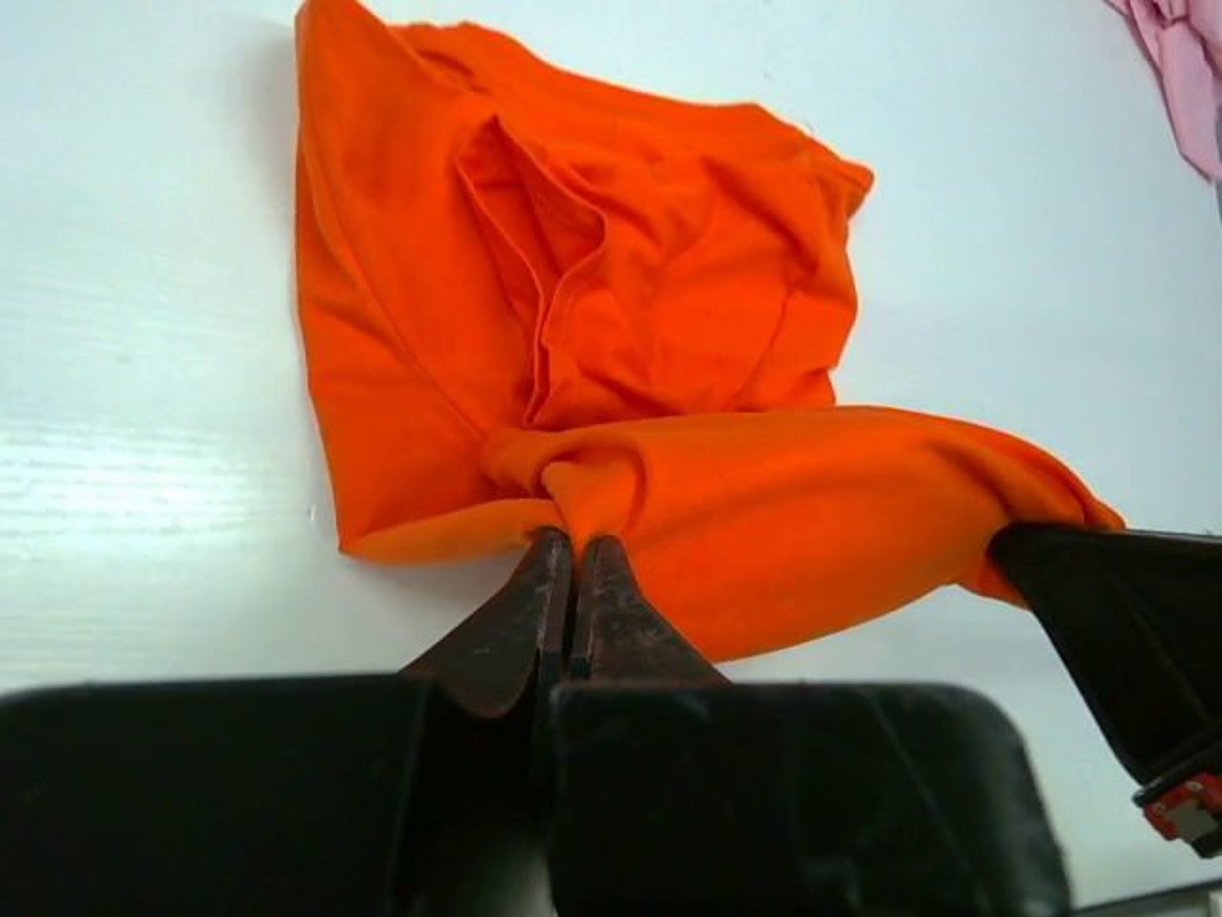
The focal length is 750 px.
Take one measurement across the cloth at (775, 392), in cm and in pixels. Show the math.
Physical size ~ 27.8 cm
Edge pixels: (299, 258), (1076, 478)
Size in the image = sqrt((1076 - 299)**2 + (478 - 258)**2) = 808 px
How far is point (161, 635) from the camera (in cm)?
24.8
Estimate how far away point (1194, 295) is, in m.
0.57
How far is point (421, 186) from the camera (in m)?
0.30
